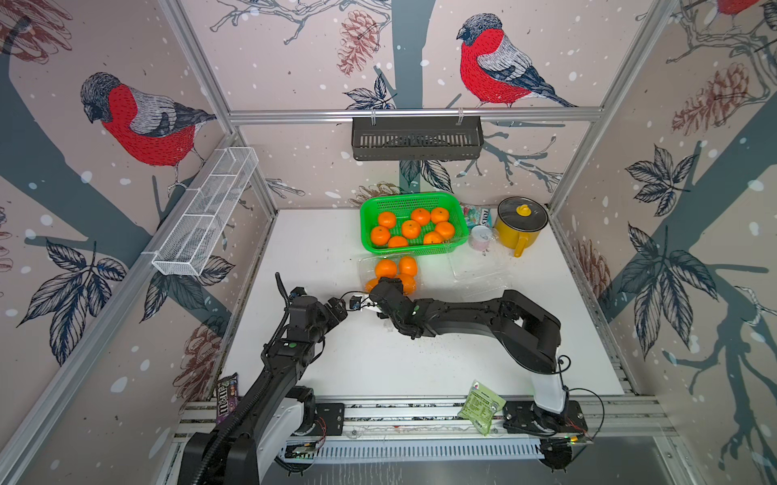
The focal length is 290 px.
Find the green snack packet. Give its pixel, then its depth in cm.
(476, 215), 116.0 cm
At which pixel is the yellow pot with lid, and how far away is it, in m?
(520, 220), 1.026 m
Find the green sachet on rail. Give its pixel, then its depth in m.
(478, 408), 0.754 m
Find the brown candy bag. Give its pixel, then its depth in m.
(228, 388), 0.787 m
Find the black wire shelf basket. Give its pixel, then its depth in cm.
(377, 138), 107.8 cm
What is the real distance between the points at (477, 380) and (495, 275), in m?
0.338
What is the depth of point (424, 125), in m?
0.947
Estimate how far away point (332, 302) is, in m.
0.804
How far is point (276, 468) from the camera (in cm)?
68.6
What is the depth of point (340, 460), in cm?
70.0
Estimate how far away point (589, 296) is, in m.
1.024
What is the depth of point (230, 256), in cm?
99.7
